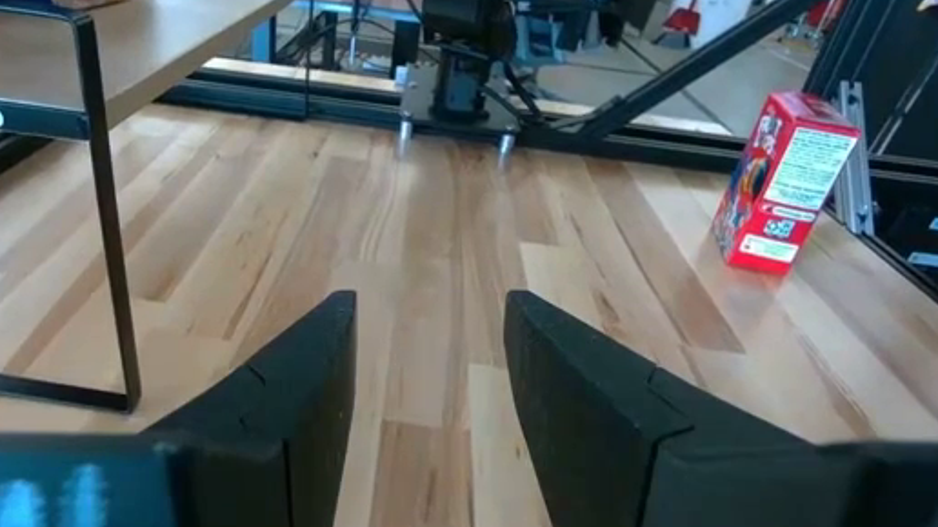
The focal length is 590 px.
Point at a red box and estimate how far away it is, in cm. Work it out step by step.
Pixel: (804, 139)
Endpoints: (737, 266), (822, 101)
Apparent size = √((822 − 737)² + (266 − 101)²) = 186 px
True size ≈ 13.3 cm
Depth = focal length × true size ÷ apparent size = 590 × 13.3 ÷ 186 = 42.2 cm
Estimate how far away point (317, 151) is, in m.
0.570
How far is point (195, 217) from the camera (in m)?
0.440
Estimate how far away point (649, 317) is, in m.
0.389
